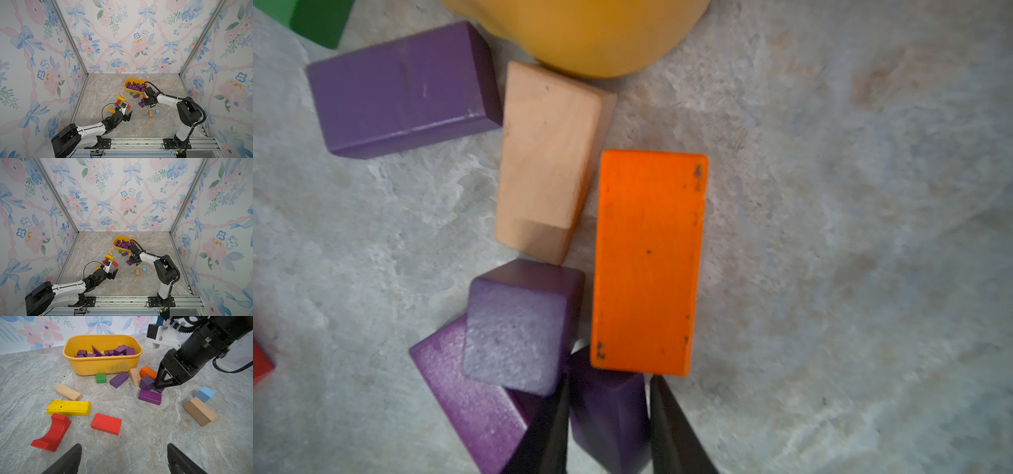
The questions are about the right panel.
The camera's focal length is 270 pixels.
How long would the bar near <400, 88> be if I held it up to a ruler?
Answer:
I'd put the bar near <400, 88> at 5.9 centimetres.
